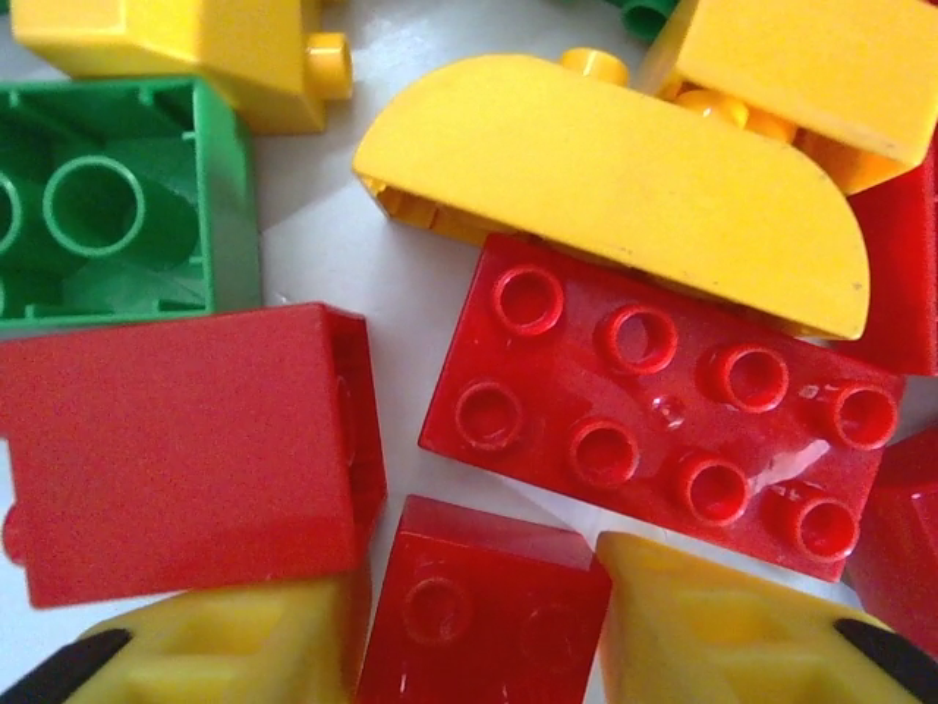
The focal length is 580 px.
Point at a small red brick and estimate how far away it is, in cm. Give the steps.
Location: (485, 602)
Endpoints: (379, 597), (595, 646)
Size in pixels = √((595 − 379)² + (646 − 597)²) = 221 px
Physical size ≈ 2.9 cm
Distance from the camera = focal length × physical size / size in pixels = 580 × 2.9 / 221 = 7.6 cm
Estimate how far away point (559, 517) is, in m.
0.100
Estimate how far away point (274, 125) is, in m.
0.092
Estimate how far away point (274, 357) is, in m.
0.067
